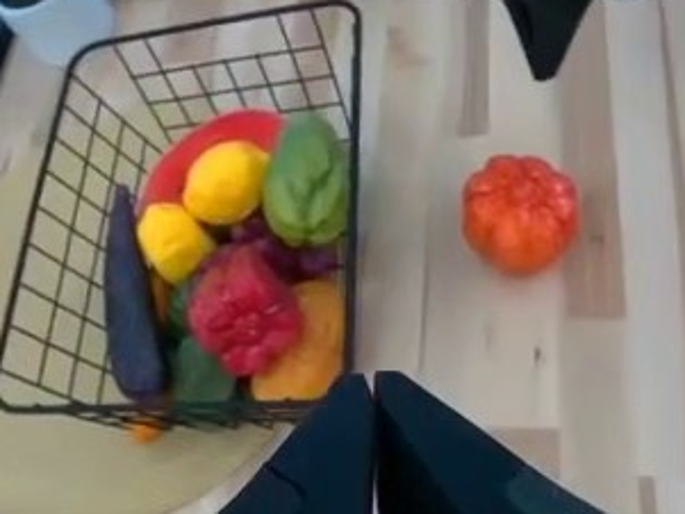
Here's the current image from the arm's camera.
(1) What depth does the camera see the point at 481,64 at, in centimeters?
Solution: Close to 61.1 centimeters.
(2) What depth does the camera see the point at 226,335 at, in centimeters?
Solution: Close to 44.0 centimeters.
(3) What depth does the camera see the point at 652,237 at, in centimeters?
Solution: Close to 51.2 centimeters.
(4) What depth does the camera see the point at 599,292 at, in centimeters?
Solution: Close to 50.2 centimeters.
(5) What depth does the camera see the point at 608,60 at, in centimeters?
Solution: Close to 58.6 centimeters.
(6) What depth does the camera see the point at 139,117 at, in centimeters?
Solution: Close to 66.8 centimeters.
